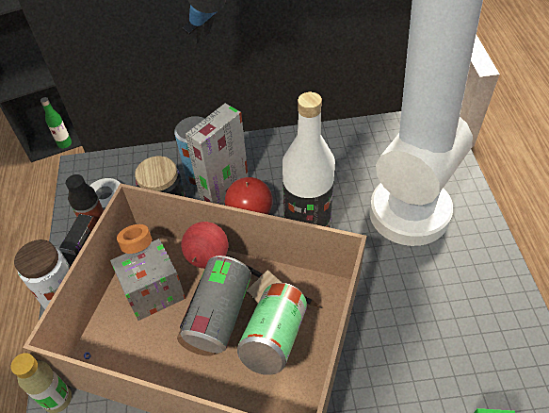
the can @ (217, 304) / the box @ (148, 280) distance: 13.9 cm
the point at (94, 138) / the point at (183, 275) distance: 55.2 cm
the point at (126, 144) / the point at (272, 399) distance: 78.4 cm
